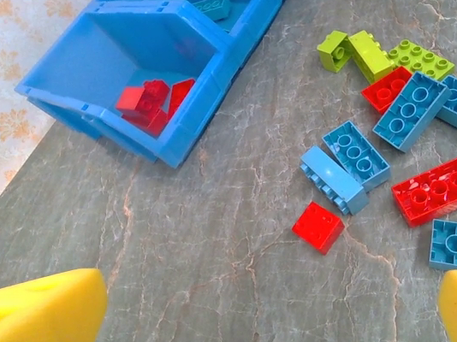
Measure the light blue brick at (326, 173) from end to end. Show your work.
Real span: about 7.0 cm
Edge pixels: (306, 152), (361, 209)
Span in pixels = sqrt((361 - 306)^2 + (209 - 152)^2) = 79 px
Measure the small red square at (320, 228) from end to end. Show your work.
Real span: about 3.5 cm
Edge pixels: (301, 214), (335, 239)
Span in pixels = sqrt((335 - 301)^2 + (239 - 214)^2) = 42 px
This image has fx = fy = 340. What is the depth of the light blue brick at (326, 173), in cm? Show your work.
Distance = focal length * real span / span in pixels = 340 * 7.0 / 79 = 30.1 cm
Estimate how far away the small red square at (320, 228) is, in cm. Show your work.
Distance = focal length * real span / span in pixels = 340 * 3.5 / 42 = 28.3 cm
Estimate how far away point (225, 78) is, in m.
0.41
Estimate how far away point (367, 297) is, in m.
0.26
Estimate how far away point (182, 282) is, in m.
0.33
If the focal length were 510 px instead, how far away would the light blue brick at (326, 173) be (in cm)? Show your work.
Distance = focal length * real span / span in pixels = 510 * 7.0 / 79 = 45.2 cm
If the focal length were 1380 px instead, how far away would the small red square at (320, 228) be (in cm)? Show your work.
Distance = focal length * real span / span in pixels = 1380 * 3.5 / 42 = 115.0 cm
